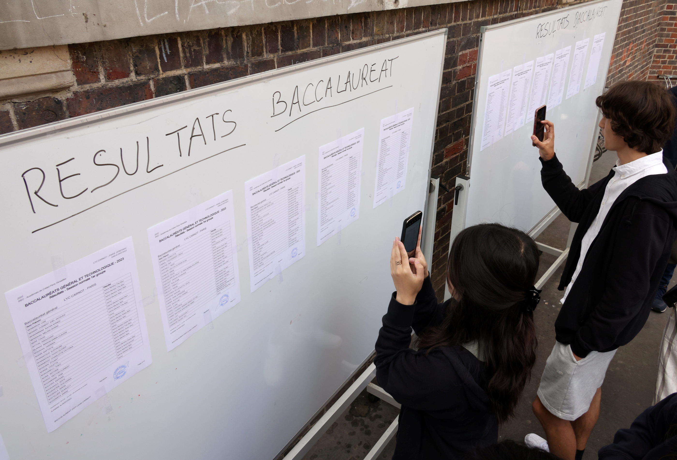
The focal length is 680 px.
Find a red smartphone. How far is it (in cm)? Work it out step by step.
Pixel: (538, 123)
Endpoints: (535, 146), (541, 105)
Span in the image = √((541 − 535)² + (146 − 105)²) = 41 px
Actual span ≈ 15.4 cm
Distance = focal length × actual span ÷ span in the image = 680 × 15.4 ÷ 41 = 255.4 cm
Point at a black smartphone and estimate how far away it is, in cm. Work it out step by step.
Pixel: (411, 232)
Endpoints: (409, 256), (415, 212)
Span in the image = √((415 − 409)² + (256 − 212)²) = 44 px
Actual span ≈ 12.2 cm
Distance = focal length × actual span ÷ span in the image = 680 × 12.2 ÷ 44 = 188.5 cm
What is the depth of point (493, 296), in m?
1.54
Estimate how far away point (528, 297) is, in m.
1.58
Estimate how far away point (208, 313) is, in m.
1.54
